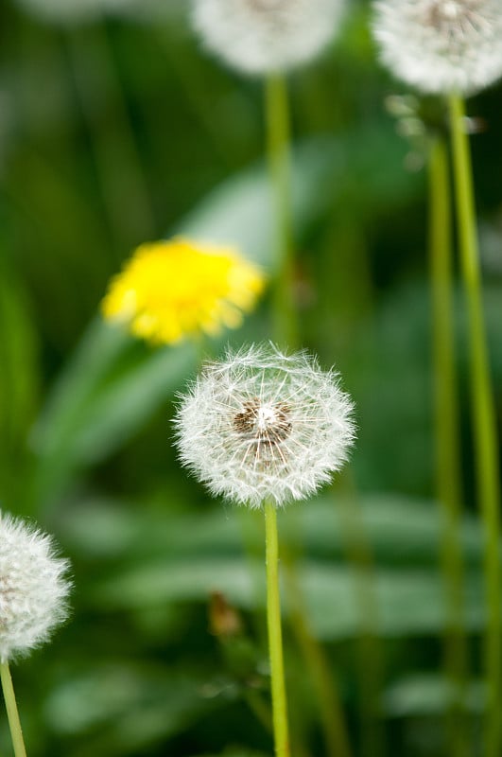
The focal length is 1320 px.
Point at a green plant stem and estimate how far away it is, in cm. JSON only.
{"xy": [282, 206], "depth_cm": 47.0}
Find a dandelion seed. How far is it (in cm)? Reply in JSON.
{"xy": [265, 426], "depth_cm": 31.1}
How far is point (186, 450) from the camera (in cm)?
31.5
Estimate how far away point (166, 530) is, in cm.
49.1
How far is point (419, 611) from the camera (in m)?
0.43
